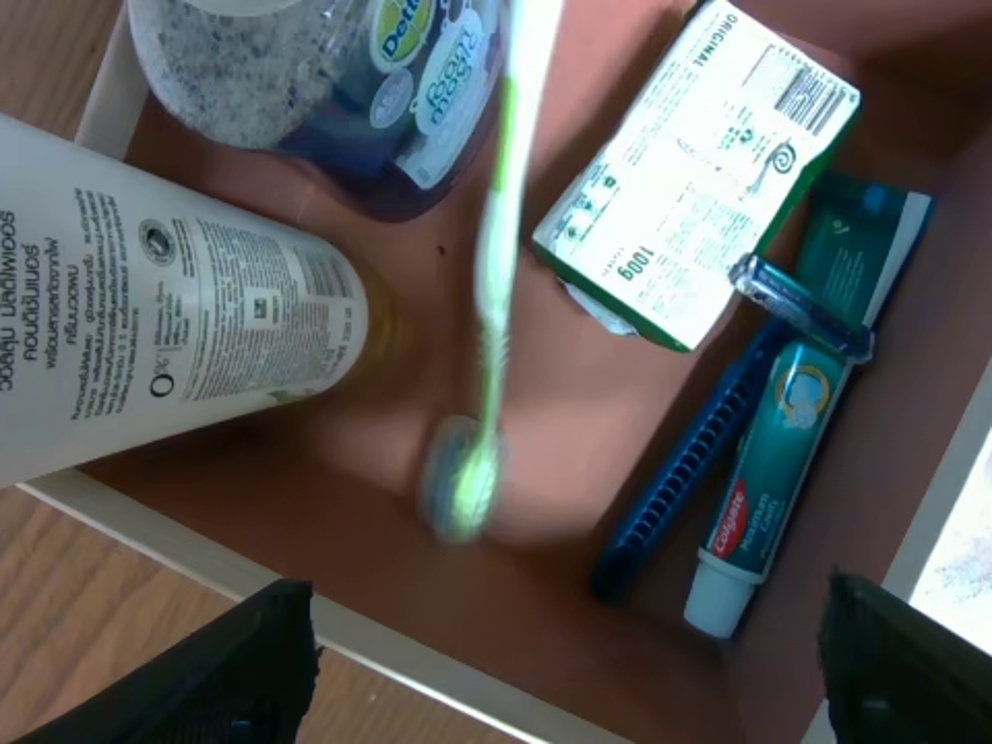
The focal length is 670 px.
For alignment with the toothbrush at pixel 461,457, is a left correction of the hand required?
Yes
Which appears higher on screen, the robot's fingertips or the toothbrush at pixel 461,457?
The toothbrush at pixel 461,457
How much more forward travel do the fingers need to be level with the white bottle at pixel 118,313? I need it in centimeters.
3.2
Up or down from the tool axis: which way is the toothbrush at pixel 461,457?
down
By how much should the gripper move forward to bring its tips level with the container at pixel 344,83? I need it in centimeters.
7.5
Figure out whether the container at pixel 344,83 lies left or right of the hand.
left
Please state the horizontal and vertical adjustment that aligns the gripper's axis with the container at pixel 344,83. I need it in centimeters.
left 4.1; up 6.5
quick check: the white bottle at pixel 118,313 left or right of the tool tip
left
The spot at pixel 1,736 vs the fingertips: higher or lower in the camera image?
Lower
